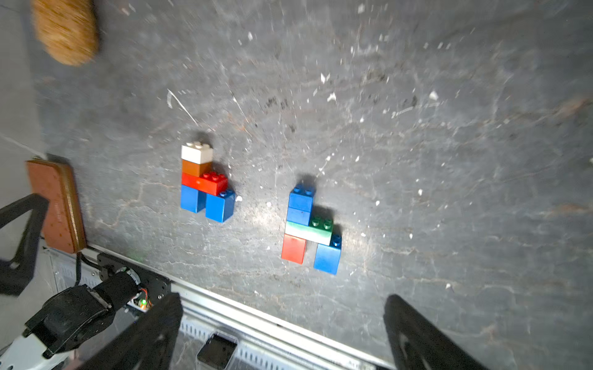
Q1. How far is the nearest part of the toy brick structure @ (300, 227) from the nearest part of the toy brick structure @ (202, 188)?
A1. 9.0cm

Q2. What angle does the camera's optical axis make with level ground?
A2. 70°

